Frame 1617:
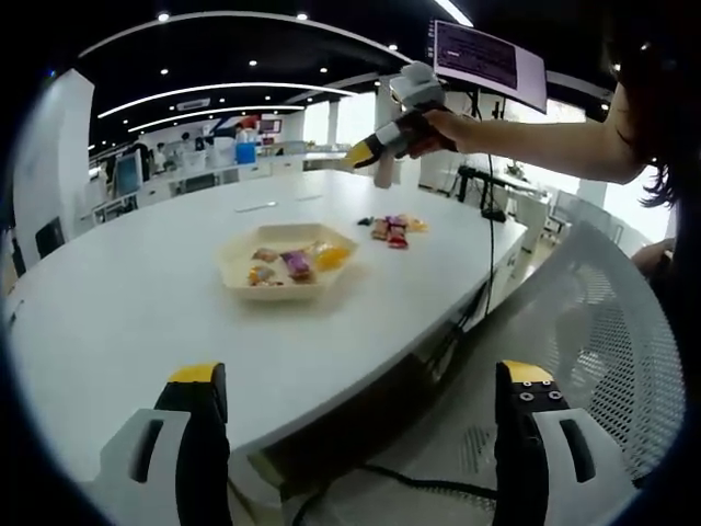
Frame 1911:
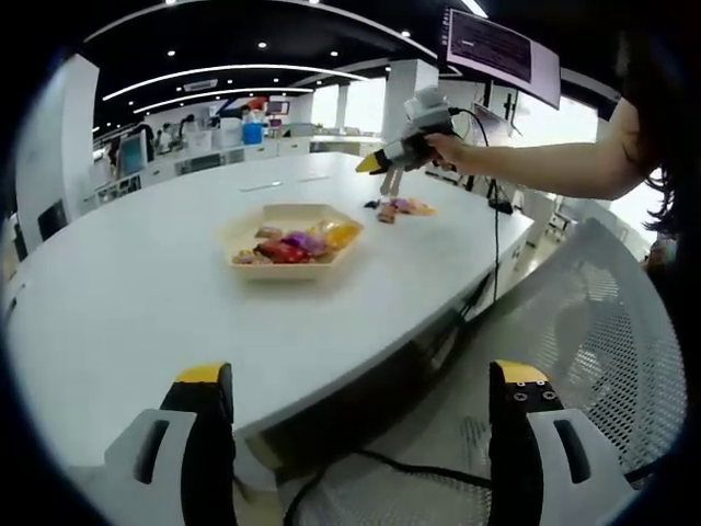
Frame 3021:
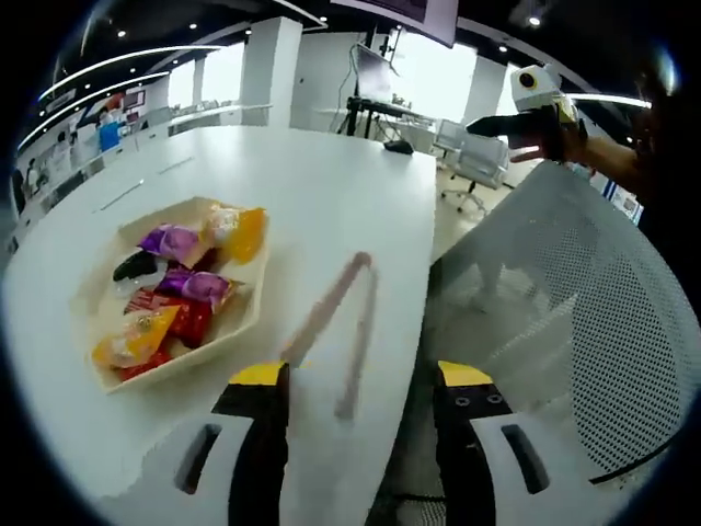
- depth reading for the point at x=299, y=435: 100 millimetres
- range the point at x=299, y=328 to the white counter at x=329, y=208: 176 millimetres
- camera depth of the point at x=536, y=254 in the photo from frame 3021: 198 millimetres
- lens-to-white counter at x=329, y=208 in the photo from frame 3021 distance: 286 millimetres
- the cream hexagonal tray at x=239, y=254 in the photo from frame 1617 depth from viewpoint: 336 millimetres
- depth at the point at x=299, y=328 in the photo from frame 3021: 154 millimetres
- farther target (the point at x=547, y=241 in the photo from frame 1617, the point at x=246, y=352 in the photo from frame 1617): the point at x=547, y=241 in the photo from frame 1617
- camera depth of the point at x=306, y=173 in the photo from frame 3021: 372 millimetres
